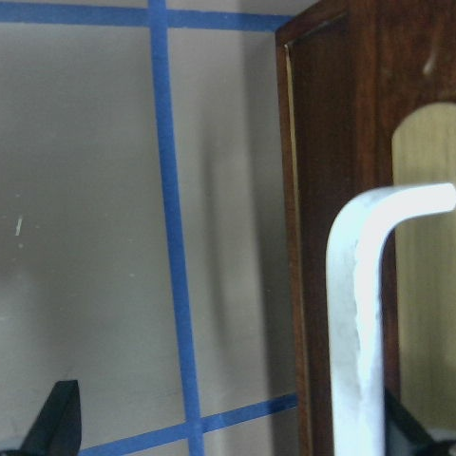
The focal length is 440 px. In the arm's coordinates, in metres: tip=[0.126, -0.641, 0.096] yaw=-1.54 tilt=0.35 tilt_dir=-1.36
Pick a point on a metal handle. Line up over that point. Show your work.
Metal handle: pixel (354, 313)
Where the gripper would land: (140, 321)
Gap right in the picture ≈ 0.028 m
Gap up in the picture ≈ 0.033 m
Picture right, in the arm's axes = (cos(yaw), sin(yaw)) = (cos(-1.54), sin(-1.54)) = (0.031, -1.000)
Picture up, in the arm's axes = (-sin(yaw), cos(yaw)) = (1.000, 0.031)
Move = gap right * picture right + gap up * picture up = 0.028 * (0.031, -1.000) + 0.033 * (1.000, 0.031) = (0.034, -0.027) m
New position = tip + move = (0.126, -0.641) + (0.034, -0.027) = (0.160, -0.668) m
Length of the move = sqrt(0.034^2 + (-0.027)^2) = 0.043 m
Lined up to begin with (within 0.02 m)? 0.043 >= 0.02, so no
